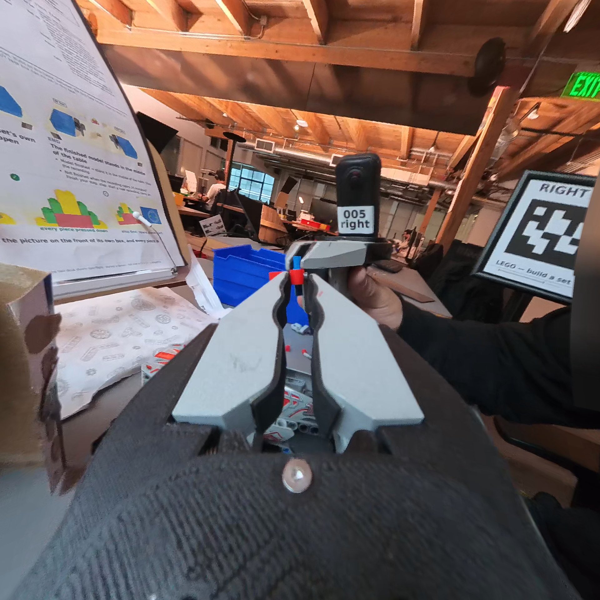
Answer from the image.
quick q: point (154, 393) under 3 cm from the cam? Write 1 for yes and 0 for no.
0

How far does the camera sit from point (437, 249) in cm? Tell me briefly.
Close to 289.0 cm.

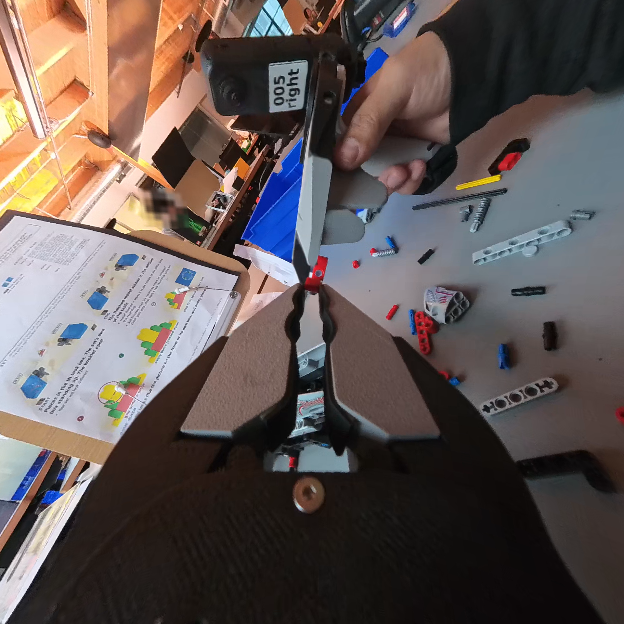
quick q: point (433, 416) under 5 cm from the cam? Write 1 for yes and 0 for no.
0

How far does the camera sit from point (133, 53) in cm? Tell me briefly.
Close to 399.6 cm.

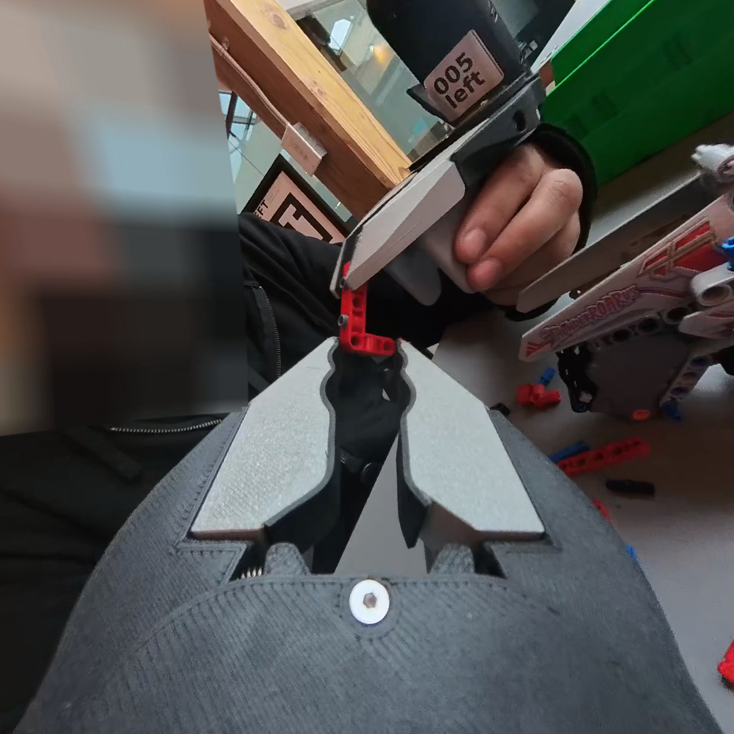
quick q: point (446, 111) under 40 cm from the cam? Write 1 for yes and 0 for no.
1

How far does the camera sit from point (701, 685) in cm? Tell me briefly.
Close to 9.4 cm.

